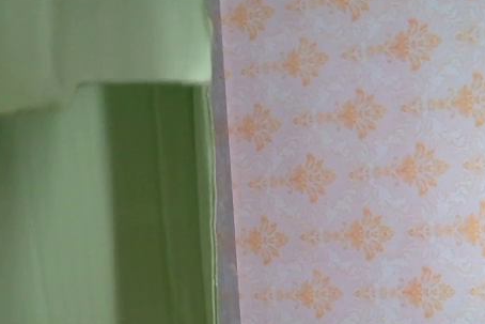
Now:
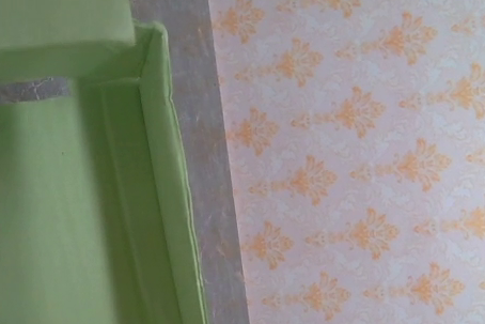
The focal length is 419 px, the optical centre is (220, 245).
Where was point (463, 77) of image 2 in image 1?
[464, 85]
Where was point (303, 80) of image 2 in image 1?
[308, 79]
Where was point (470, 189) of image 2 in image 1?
[466, 196]
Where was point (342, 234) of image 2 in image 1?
[337, 233]
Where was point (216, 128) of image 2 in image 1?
[219, 120]
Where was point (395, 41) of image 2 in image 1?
[401, 46]
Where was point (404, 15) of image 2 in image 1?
[410, 21]
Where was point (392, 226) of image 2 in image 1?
[387, 228]
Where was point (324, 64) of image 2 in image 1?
[329, 65]
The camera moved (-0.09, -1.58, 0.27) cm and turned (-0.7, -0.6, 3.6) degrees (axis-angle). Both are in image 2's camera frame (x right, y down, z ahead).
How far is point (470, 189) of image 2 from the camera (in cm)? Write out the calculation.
Match in image 1: (466, 196)
Lens distortion: small
Without the rotation = (466, 196) rotated by (0.7, 0.6, -3.6) degrees = (469, 175)
Shift in y = 175 − 189 = -14 px
Pixels from centre = 175 − 245 = -70 px
Depth = (focal length × move down − pixels from centre × move ahead) ÷ shift = (419 × (-1.58) − (-70) × 0.27) ÷ (-14) = (-662.02 − (-18.9)) ÷ (-14) = -643.12 ÷ (-14) = 45.9 cm
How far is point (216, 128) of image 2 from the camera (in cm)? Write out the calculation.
Match in image 1: (219, 120)
Lens distortion: small
Without the rotation = (219, 120) rotated by (0.7, 0.6, -3.6) degrees = (215, 115)
Shift in y = 115 − 128 = -13 px
Pixels from centre = 115 − 245 = -130 px
Depth = (focal length × move down − pixels from centre × move ahead) ÷ shift = (419 × (-1.58) − (-130) × 0.27) ÷ (-13) = (-662.02 − (-35.1)) ÷ (-13) = -626.92 ÷ (-13) = 48.2 cm
